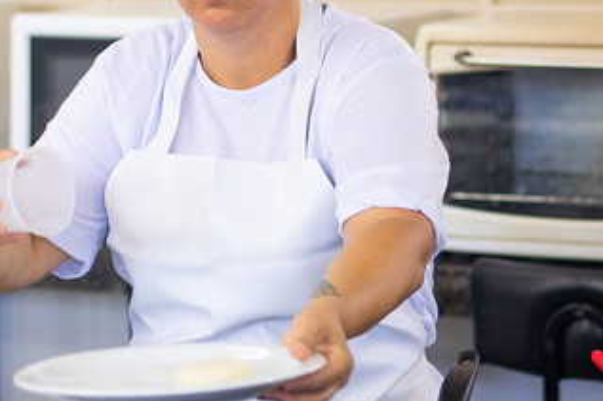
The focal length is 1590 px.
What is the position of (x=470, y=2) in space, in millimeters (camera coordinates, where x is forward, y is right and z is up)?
(3505, 372, 435)

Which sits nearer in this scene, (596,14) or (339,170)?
(339,170)

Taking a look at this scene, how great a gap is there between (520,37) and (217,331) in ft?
3.77

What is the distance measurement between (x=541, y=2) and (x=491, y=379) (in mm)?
826

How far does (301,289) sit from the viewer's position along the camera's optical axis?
203 centimetres

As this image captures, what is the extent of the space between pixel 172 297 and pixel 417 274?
1.33 feet

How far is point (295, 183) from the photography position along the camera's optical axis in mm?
2029

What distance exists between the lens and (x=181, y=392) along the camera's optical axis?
1.30 meters

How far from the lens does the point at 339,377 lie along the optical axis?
150cm

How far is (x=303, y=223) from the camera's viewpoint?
2.02 metres

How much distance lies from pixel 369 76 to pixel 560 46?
1034mm

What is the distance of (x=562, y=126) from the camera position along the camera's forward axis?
3019 mm

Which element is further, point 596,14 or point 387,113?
point 596,14

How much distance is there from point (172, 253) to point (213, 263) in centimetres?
6

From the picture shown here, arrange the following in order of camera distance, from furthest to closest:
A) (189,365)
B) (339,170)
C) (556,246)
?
(556,246) > (339,170) > (189,365)

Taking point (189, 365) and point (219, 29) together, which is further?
point (219, 29)

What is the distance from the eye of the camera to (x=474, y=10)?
3.50 metres

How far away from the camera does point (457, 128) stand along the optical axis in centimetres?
306

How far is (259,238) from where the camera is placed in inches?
80.3

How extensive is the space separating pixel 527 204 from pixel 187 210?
1112 mm

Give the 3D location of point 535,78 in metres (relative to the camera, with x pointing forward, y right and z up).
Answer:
(3.03, 0.44, 0.23)

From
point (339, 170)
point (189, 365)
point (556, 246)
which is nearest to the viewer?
point (189, 365)

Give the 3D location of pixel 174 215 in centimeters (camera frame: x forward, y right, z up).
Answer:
(207, -17, -2)
